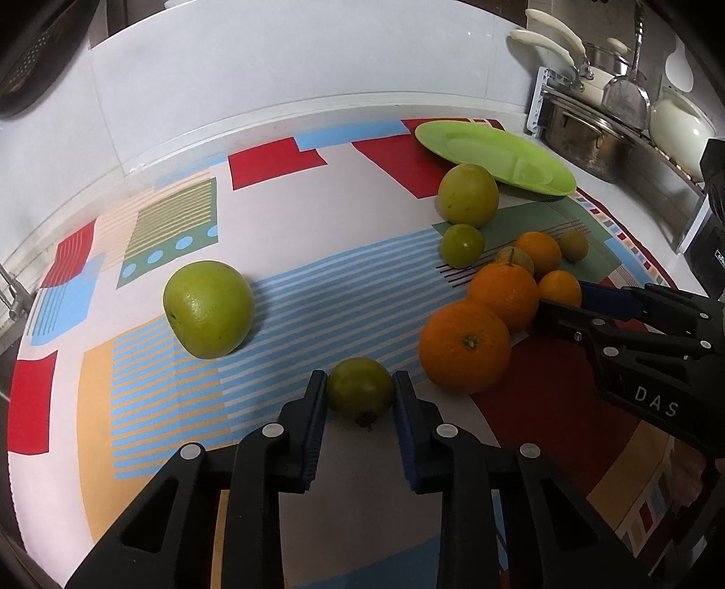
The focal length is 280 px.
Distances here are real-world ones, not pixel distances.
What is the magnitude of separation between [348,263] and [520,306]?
4.22 inches

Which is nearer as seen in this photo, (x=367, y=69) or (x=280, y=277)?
(x=280, y=277)

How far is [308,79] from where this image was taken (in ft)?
0.86

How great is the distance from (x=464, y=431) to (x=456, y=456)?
0.01 meters

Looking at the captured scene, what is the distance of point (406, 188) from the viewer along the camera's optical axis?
0.784 ft

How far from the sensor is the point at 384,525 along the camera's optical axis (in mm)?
89

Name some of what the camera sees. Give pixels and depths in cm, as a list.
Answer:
- green apple [209, 308]: 11.0 cm
- large orange [465, 347]: 10.3 cm
- small green fruit [360, 385]: 10.4 cm

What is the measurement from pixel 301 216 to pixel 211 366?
0.14 metres

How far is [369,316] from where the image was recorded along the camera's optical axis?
153 mm

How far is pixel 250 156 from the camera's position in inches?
11.04

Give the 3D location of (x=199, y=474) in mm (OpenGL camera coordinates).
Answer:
(-43, -45, -56)

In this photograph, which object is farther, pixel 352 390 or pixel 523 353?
pixel 523 353

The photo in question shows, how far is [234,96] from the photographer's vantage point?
0.24 metres

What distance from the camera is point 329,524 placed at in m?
0.09

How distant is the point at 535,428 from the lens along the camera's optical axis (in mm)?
110

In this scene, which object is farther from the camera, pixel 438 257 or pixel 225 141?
pixel 225 141

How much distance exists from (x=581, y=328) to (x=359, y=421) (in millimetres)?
113

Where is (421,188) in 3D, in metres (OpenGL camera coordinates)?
(0.057, 0.111, -0.238)
